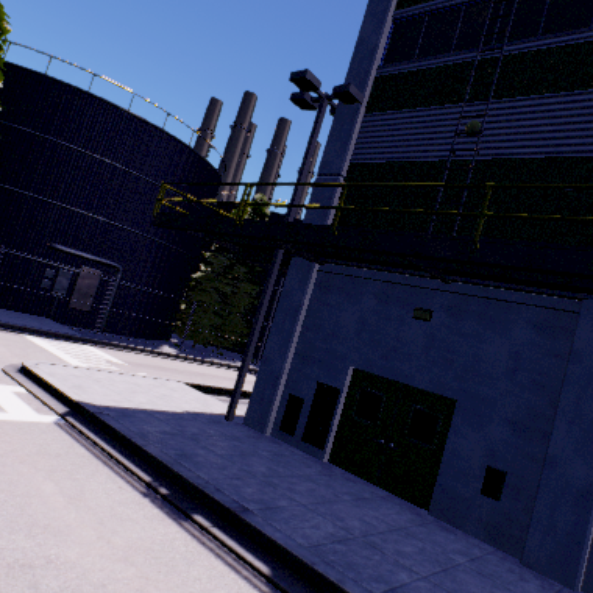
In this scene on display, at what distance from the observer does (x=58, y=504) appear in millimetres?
7185

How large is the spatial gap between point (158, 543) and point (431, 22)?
14.0m

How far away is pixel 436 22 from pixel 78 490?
13822mm

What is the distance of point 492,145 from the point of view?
11.1 metres

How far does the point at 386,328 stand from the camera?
39.1 ft

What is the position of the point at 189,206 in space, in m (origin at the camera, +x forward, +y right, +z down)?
(33.26, -6.72, -5.81)

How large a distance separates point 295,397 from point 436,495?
4603mm

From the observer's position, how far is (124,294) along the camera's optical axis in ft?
99.6

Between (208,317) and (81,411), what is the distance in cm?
2414

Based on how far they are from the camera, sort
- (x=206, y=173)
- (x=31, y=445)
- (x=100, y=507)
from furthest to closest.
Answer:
(x=206, y=173) → (x=31, y=445) → (x=100, y=507)

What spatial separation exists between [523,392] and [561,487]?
181 cm

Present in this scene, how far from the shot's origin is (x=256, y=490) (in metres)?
8.91

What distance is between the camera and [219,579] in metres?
6.19

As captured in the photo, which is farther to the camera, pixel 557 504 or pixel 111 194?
pixel 111 194

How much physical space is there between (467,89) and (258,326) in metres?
8.25

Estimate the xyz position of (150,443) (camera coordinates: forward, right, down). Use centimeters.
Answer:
(1002, -276, 285)

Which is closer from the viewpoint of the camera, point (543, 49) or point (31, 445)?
point (31, 445)

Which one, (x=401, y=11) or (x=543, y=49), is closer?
(x=543, y=49)

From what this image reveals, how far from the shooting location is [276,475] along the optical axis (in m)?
10.1

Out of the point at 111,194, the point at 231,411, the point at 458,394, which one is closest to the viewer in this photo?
the point at 458,394

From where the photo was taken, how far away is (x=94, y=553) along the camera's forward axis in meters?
6.15

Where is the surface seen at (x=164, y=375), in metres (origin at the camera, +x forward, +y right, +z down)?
(20.95, -5.22, 3.19)

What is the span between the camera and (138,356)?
963 inches
